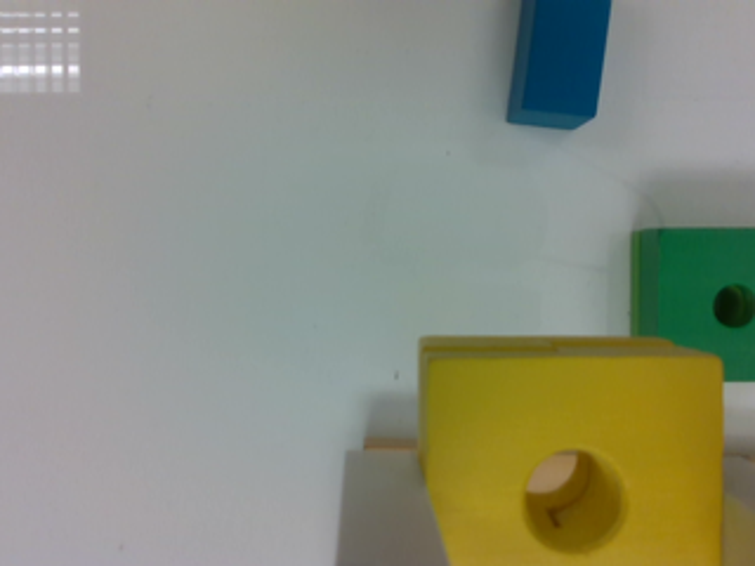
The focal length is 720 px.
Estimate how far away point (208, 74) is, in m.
0.306
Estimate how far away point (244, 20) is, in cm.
30.4
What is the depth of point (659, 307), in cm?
28.5
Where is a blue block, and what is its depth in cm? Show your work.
Position in the image: (562, 31)
Edges: (517, 56), (602, 67)
Apparent span = √((602 − 517)² + (67 − 56)²) = 86 px
Physical span ≈ 3.3 cm
Distance = focal length × physical span ÷ apparent span = 720 × 3.3 ÷ 86 = 27.6 cm
